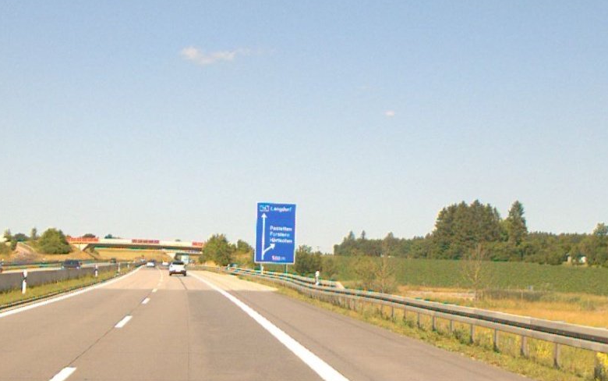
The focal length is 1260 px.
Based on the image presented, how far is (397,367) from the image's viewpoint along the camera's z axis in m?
19.1

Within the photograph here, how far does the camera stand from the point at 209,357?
20124mm

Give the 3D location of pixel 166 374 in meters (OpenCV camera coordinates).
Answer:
(-1.90, 2.42, 17.28)

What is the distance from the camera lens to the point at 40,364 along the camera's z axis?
1838cm

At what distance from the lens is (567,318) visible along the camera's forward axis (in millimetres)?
19758

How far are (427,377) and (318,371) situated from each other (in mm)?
1641

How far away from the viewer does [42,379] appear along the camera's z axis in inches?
638

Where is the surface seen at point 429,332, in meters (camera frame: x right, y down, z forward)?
(2.66, 2.89, 26.91)

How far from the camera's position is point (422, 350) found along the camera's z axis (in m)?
22.9

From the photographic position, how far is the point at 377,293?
3710 centimetres

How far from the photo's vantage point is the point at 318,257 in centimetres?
5377

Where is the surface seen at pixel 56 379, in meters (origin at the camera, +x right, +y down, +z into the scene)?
(-3.23, 2.34, 16.21)

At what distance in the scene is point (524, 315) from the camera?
21705 millimetres
